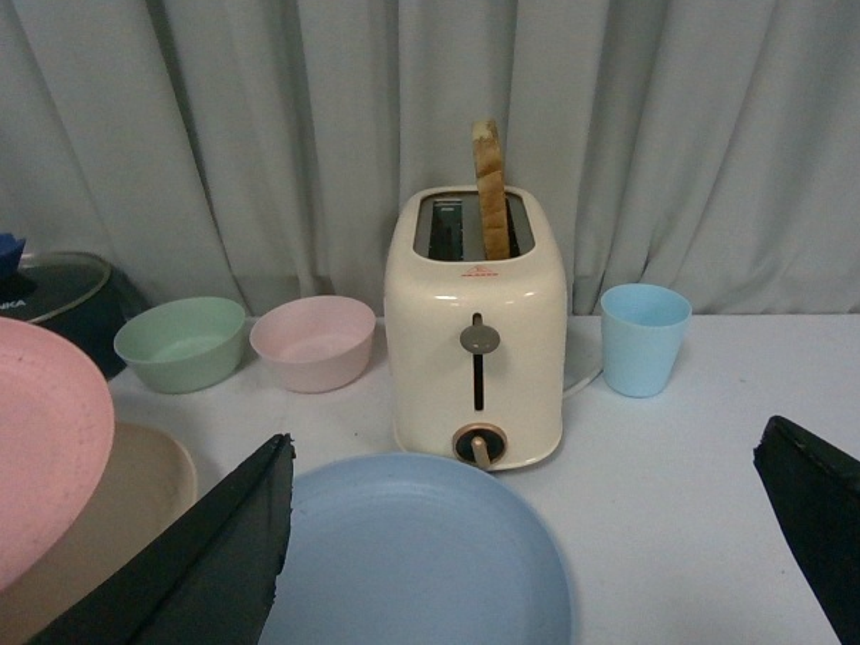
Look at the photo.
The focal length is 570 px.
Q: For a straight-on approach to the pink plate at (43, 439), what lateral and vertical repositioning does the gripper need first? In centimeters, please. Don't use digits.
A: Left: twenty-five centimetres and down: sixteen centimetres.
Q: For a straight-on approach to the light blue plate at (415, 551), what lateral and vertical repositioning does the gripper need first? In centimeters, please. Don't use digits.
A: Left: four centimetres and down: twenty-five centimetres.
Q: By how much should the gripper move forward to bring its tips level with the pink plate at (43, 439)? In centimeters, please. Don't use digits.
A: Seventeen centimetres.
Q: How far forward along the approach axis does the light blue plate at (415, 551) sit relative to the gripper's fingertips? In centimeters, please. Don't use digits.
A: Seventeen centimetres.
